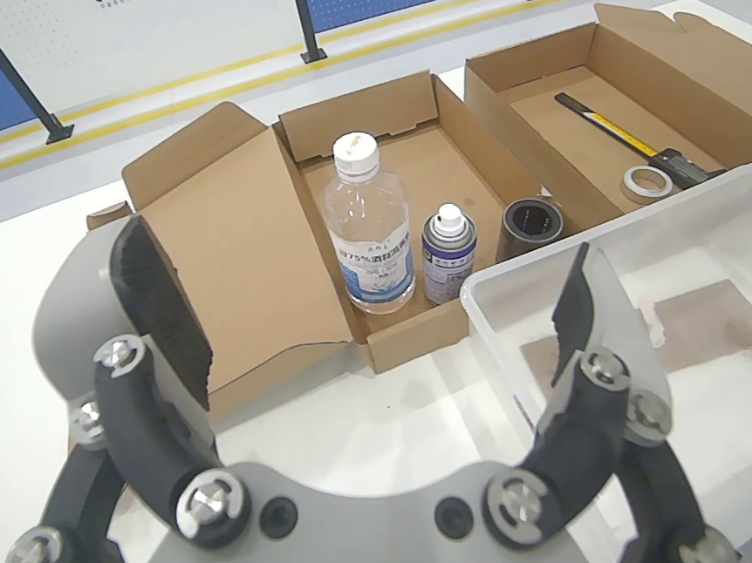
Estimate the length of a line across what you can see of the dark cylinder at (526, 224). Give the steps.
True size ≈ 5.6 cm
Opposite edges: (500, 234), (560, 212)
Size in pixels = √((560 − 500)² + (234 − 212)²) = 64 px
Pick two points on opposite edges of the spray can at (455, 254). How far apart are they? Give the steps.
True size ≈ 4.1 cm
Opposite edges: (422, 254), (474, 254)
Size in pixels = 474 − 422 = 52 px
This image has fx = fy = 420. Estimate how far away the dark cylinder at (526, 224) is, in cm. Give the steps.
Depth = focal length × true size ÷ size in pixels = 420 × 5.6 ÷ 64 = 36.8 cm
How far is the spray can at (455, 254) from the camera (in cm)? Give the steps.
Depth = focal length × true size ÷ size in pixels = 420 × 4.1 ÷ 52 = 33.1 cm
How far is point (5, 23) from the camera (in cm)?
185.2
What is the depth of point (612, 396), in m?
0.077
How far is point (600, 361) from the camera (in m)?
0.084
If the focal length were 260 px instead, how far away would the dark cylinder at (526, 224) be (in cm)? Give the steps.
Depth = focal length × true size ÷ size in pixels = 260 × 5.6 ÷ 64 = 22.8 cm
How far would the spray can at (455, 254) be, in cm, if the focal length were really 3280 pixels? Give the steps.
Depth = focal length × true size ÷ size in pixels = 3280 × 4.1 ÷ 52 = 258.6 cm
